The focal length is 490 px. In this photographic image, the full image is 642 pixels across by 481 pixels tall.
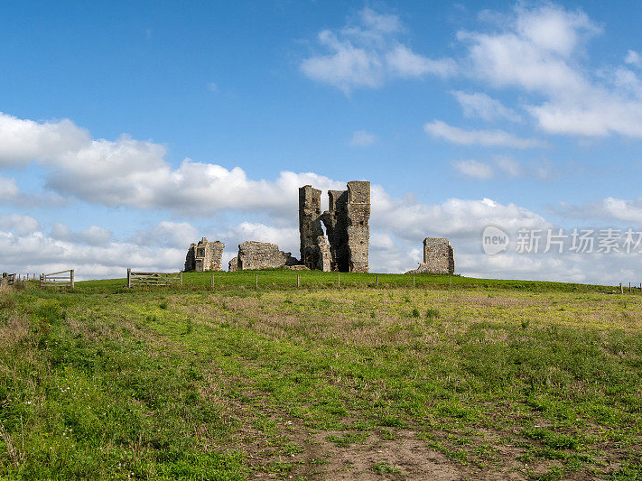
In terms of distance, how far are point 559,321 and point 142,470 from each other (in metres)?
20.3

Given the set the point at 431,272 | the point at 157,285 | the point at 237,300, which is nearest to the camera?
the point at 237,300

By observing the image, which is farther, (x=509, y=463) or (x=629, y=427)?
(x=629, y=427)

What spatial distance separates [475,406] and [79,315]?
16.7m

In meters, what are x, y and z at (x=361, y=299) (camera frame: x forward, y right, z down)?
(32.43, 2.67, 3.87)

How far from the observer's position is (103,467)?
23.1 feet

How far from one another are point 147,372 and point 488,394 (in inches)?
315

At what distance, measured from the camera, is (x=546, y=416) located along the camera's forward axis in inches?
380

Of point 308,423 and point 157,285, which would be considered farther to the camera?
point 157,285

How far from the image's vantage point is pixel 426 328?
1921 centimetres

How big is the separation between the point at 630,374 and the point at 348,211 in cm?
5427

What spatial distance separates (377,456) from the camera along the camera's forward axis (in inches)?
300

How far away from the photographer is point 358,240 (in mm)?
65683

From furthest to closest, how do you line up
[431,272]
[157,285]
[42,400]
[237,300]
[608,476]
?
1. [431,272]
2. [157,285]
3. [237,300]
4. [42,400]
5. [608,476]

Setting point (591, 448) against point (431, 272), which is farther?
point (431, 272)

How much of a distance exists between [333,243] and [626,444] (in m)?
61.6

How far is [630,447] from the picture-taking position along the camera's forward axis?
814cm

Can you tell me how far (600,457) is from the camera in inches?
301

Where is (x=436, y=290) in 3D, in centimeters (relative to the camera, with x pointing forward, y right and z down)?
(4539, 1063, 458)

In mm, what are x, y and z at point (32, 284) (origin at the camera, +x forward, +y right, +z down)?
(39832, -23291, 3583)

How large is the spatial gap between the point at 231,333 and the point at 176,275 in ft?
93.9

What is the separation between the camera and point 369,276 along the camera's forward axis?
5656cm

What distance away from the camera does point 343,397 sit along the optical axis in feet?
35.3
